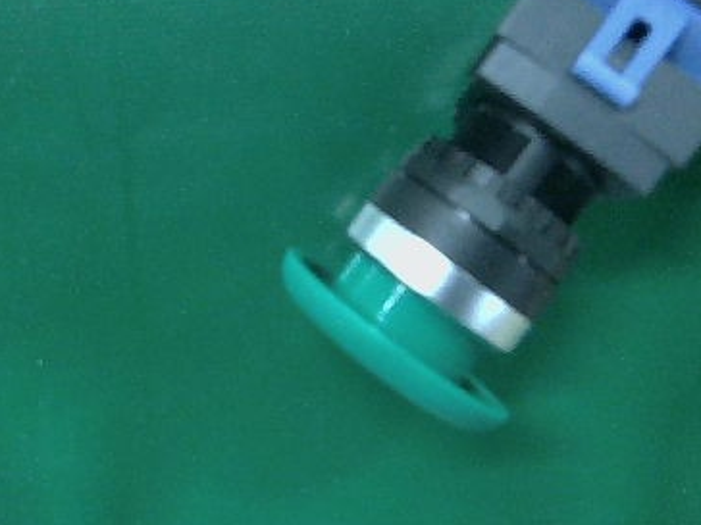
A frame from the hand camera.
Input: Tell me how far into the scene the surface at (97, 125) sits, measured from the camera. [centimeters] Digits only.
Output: 14.4
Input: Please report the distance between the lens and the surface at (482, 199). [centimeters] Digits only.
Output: 12.0
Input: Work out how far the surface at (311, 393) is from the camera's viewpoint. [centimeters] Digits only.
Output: 15.0
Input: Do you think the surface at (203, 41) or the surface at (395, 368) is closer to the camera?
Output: surface at (395, 368)
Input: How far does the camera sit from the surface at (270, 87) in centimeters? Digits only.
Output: 14.4
